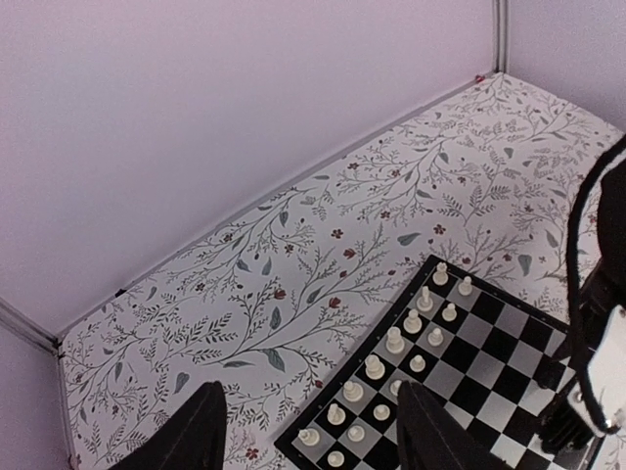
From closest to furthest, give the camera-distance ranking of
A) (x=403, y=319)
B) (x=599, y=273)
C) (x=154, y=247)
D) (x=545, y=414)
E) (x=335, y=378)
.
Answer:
(x=545, y=414)
(x=599, y=273)
(x=335, y=378)
(x=403, y=319)
(x=154, y=247)

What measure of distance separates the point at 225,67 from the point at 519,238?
1.522ft

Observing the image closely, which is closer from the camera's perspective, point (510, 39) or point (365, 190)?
point (365, 190)

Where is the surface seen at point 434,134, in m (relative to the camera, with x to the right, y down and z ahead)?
(0.225, -0.173, 0.560)

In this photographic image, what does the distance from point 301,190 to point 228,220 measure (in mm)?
132

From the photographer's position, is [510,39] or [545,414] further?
[510,39]

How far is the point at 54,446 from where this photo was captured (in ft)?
1.14

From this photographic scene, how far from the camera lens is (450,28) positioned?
22.49 inches

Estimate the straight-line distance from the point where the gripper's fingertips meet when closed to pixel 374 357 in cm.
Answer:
24.0

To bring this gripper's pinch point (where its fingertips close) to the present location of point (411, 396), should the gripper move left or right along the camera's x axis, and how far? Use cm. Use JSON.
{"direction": "right", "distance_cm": 2.9}

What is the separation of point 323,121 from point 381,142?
0.11m

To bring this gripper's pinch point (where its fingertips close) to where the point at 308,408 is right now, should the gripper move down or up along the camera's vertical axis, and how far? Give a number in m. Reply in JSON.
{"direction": "down", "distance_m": 0.129}

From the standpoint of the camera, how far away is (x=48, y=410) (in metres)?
0.39

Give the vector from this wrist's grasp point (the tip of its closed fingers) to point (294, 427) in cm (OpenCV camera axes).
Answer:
(-1.6, 14.6, 20.3)

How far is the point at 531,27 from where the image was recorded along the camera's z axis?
0.56 metres

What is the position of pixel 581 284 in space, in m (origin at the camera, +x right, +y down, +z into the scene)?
(0.335, 0.067, 0.315)

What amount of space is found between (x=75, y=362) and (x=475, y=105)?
2.893ft

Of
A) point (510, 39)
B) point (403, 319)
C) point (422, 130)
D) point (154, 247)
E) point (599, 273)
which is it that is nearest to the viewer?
point (599, 273)

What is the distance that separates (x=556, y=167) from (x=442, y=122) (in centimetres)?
22.9

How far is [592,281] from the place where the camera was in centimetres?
17.1

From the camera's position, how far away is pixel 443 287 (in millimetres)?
356

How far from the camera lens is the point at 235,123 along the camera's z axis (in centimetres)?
47.9

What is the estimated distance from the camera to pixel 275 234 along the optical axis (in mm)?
498

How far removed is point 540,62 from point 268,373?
0.86m

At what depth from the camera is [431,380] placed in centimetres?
29.3

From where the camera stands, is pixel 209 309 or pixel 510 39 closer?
pixel 209 309

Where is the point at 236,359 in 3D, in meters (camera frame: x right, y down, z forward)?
(-0.090, 0.157, 0.379)
